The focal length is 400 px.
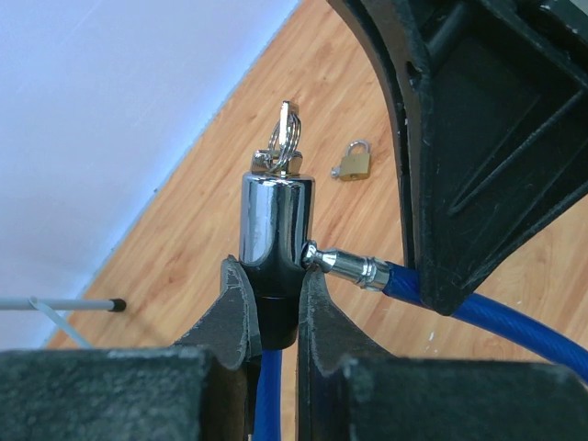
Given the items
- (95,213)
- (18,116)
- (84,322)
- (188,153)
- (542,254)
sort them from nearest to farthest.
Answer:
(542,254) → (18,116) → (84,322) → (95,213) → (188,153)

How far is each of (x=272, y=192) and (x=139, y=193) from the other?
61.1 cm

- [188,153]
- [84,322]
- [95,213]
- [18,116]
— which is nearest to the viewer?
[18,116]

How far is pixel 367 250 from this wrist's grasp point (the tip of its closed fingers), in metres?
0.295

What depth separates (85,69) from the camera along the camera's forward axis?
561 mm

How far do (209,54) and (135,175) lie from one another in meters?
0.246

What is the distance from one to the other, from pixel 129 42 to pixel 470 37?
607mm

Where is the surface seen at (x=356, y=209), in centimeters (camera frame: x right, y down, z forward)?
(7.3, -1.2, 46.4)

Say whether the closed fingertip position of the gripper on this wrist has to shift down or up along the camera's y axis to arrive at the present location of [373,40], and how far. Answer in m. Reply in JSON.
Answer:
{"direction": "up", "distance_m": 0.078}

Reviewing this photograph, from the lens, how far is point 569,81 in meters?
0.107

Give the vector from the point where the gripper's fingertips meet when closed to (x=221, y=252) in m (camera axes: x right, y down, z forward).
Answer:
(-0.093, 0.024, 0.382)

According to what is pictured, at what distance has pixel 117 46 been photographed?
582 millimetres

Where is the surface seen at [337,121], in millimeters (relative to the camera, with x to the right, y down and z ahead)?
(60, -137, 553)

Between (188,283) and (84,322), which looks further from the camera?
(84,322)

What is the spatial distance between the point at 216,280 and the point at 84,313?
0.250 metres

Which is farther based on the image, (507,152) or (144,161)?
(144,161)

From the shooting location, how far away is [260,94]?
26.47 inches

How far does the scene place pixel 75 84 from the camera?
0.558 metres

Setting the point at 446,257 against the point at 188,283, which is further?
the point at 188,283

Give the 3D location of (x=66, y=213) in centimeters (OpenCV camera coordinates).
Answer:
(-35.0, -1.0, 60.0)

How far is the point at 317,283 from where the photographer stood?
117 millimetres

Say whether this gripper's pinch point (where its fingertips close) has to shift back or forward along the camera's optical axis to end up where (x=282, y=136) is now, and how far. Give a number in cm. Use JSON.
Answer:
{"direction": "back", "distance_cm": 1.9}

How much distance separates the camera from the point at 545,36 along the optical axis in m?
0.103

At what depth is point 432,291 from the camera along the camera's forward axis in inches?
5.36

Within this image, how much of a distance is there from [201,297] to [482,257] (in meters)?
0.426

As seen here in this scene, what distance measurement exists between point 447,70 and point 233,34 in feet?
2.248

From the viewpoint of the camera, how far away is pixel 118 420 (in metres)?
0.030
